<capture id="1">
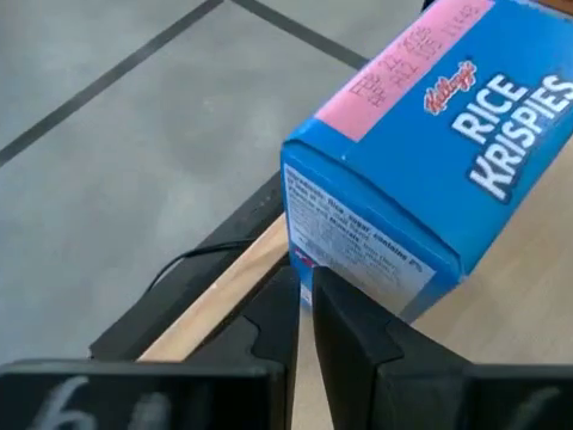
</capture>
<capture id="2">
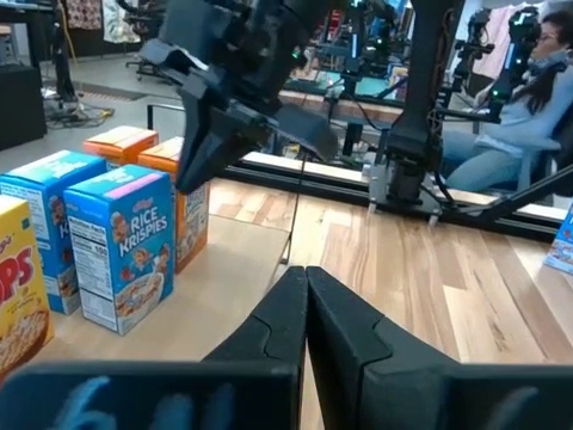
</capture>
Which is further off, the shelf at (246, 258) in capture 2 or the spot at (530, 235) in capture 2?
The spot at (530, 235) in capture 2 is farther.
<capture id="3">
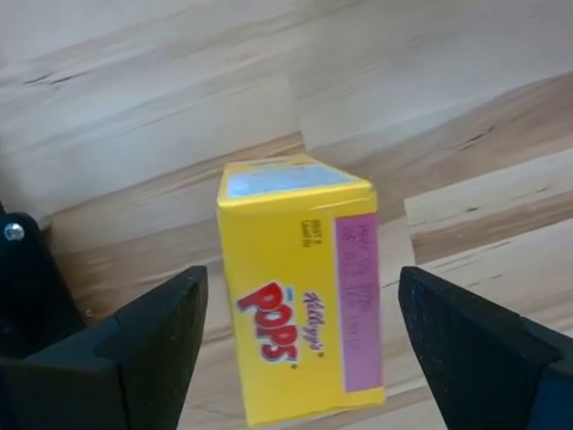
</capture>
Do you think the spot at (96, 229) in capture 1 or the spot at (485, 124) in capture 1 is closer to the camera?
The spot at (485, 124) in capture 1 is in front.
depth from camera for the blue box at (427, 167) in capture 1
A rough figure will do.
Estimated at 7 centimeters.
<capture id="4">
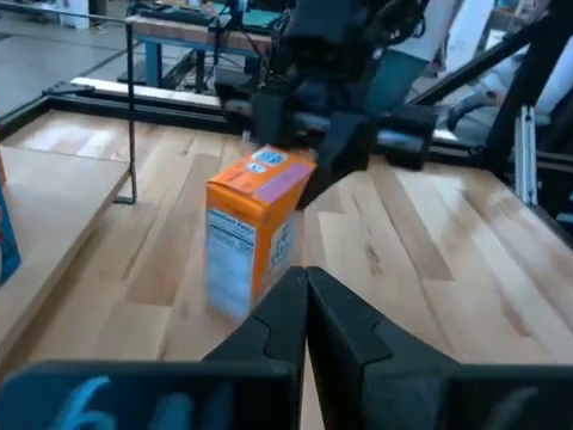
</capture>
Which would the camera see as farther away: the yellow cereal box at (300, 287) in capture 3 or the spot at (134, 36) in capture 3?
the spot at (134, 36) in capture 3
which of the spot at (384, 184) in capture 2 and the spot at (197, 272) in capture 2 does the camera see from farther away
I think the spot at (384, 184) in capture 2.
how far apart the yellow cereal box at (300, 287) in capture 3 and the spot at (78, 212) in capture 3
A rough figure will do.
Around 16 centimeters, point to point.
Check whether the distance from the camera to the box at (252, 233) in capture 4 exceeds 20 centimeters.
yes
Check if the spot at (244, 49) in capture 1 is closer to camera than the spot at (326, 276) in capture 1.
no
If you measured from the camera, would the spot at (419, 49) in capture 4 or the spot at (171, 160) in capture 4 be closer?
That would be the spot at (419, 49) in capture 4.
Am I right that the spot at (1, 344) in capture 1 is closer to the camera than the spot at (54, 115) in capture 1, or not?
yes
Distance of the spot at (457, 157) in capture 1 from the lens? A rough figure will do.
The spot at (457, 157) in capture 1 sits about 7 centimeters away.
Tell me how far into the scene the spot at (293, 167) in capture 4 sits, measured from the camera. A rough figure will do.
27 centimeters, roughly.
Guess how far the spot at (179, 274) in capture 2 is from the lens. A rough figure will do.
It's roughly 40 centimeters from the lens.
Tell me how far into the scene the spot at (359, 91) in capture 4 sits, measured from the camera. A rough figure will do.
About 30 centimeters.
